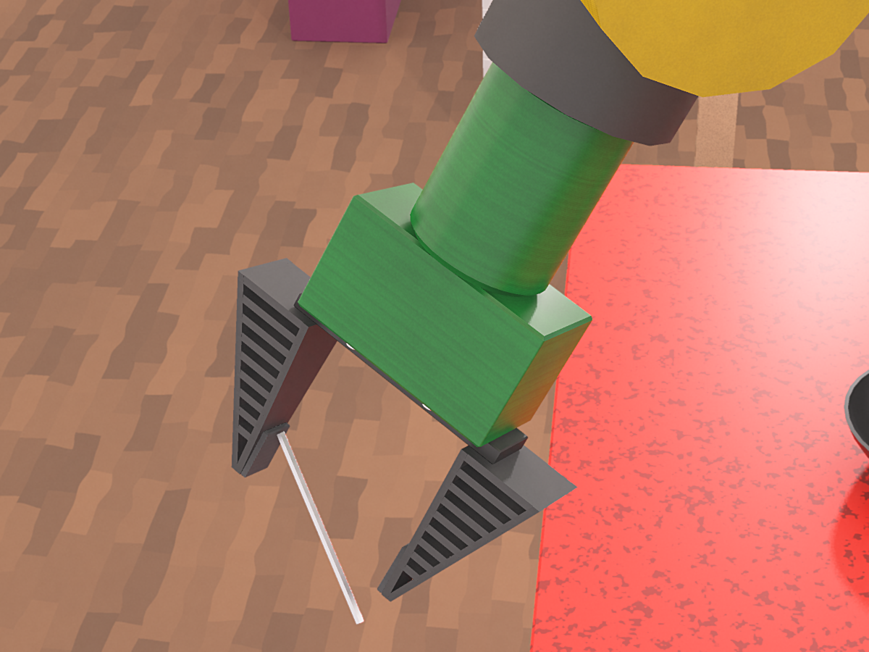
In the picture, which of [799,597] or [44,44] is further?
[44,44]

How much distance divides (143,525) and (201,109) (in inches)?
50.59

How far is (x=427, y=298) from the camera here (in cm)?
55.3

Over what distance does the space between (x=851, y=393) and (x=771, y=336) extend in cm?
14.1

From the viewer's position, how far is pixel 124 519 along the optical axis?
2.445 m

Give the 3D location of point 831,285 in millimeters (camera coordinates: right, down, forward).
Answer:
(327, -34, 1406)

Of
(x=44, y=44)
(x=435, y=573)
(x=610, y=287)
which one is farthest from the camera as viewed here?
(x=44, y=44)

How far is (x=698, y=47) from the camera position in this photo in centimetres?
48.2

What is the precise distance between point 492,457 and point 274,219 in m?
2.590

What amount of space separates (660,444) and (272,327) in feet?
2.243

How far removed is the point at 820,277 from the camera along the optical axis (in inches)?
55.77

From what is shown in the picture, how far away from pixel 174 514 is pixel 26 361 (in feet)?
1.587

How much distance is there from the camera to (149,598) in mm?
2309

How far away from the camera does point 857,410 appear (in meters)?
1.220

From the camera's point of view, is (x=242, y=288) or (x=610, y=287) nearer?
(x=242, y=288)

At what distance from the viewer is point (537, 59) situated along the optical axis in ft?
1.649

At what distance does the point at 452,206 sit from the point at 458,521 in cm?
11.1

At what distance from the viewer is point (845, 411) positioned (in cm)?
120.0

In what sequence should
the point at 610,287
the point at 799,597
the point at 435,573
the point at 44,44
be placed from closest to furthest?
1. the point at 435,573
2. the point at 799,597
3. the point at 610,287
4. the point at 44,44

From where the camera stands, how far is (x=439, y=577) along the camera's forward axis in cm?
232.8

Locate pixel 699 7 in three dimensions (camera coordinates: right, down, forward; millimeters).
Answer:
(74, -88, 475)

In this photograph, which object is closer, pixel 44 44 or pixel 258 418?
pixel 258 418

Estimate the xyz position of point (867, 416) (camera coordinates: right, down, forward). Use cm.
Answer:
(31.2, 6.5, 122.9)
